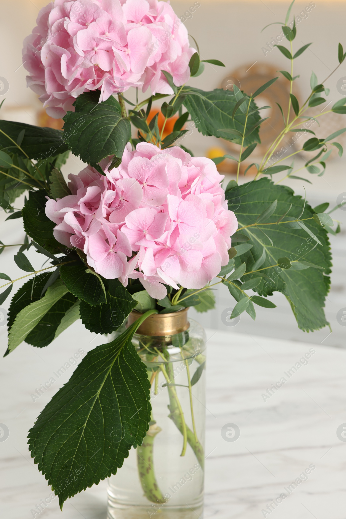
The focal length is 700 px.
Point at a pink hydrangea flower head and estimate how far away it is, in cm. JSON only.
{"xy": [149, 218], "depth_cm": 48.4}
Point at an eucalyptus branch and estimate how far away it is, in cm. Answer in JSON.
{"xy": [242, 139], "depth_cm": 56.5}
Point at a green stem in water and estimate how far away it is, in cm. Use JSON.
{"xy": [180, 419], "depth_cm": 61.8}
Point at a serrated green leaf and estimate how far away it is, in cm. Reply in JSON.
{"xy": [94, 418], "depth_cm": 51.9}
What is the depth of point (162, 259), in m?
0.486
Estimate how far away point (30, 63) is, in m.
0.531
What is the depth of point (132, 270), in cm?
48.6
